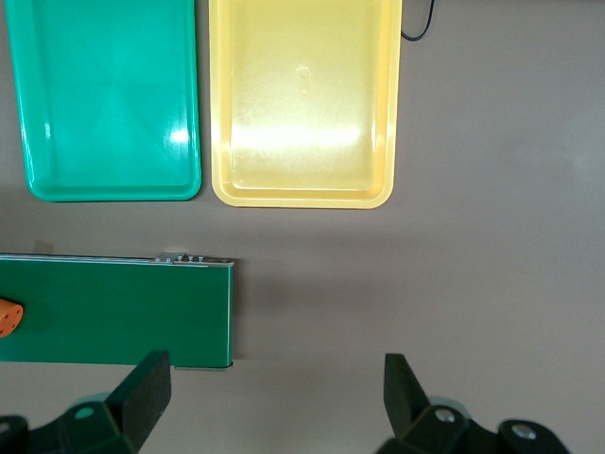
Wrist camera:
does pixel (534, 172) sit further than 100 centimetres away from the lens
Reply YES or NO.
NO.
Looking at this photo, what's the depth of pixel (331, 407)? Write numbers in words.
Sixty-one centimetres.
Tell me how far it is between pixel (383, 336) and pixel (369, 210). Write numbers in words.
Twenty-one centimetres.
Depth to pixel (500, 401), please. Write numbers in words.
Sixty-two centimetres.
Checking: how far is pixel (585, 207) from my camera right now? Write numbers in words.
Fifty-eight centimetres.
